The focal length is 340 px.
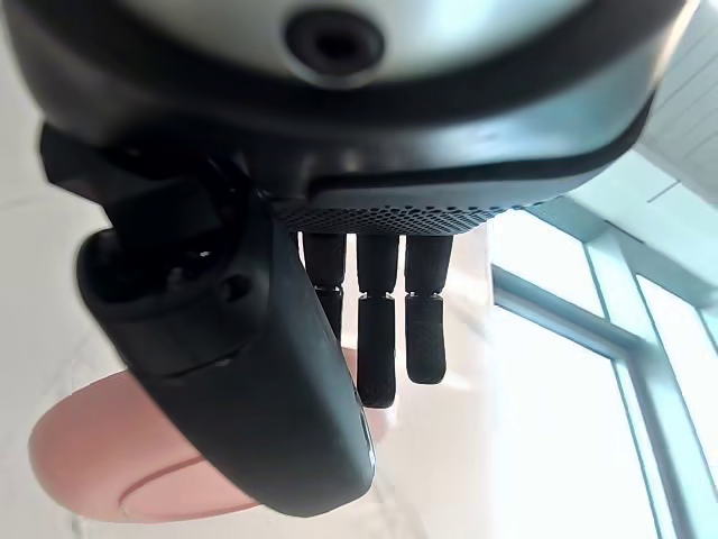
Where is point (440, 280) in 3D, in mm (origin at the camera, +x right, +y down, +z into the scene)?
(36, -1, 148)

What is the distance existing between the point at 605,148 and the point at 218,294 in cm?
6.9

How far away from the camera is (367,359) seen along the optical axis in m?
0.14

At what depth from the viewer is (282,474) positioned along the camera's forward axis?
0.08 meters

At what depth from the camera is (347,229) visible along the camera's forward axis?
3.78 inches

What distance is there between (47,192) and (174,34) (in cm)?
71.0

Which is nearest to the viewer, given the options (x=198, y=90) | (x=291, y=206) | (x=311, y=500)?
(x=198, y=90)

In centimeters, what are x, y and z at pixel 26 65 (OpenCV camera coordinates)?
(-4.3, -2.8, 4.3)

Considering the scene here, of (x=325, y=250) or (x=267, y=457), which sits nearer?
(x=267, y=457)

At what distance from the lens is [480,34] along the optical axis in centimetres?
4.1

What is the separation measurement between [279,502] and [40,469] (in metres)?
0.14

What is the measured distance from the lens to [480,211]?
0.262ft

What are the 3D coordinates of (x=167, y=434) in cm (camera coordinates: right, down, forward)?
(-8.7, 6.9, 15.5)

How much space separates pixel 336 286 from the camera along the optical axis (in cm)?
15.2

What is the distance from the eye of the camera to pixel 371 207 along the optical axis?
0.239 ft

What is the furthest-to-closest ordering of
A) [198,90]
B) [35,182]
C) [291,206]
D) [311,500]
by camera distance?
[35,182] → [311,500] → [291,206] → [198,90]

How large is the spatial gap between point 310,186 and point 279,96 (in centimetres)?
1.6

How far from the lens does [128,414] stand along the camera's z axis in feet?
0.51

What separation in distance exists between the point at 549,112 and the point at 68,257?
0.68 meters

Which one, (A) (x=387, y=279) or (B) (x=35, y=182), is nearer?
(A) (x=387, y=279)

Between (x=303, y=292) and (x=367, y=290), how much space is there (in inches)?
3.11

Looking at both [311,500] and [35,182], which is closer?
[311,500]

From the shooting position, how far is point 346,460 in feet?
0.30
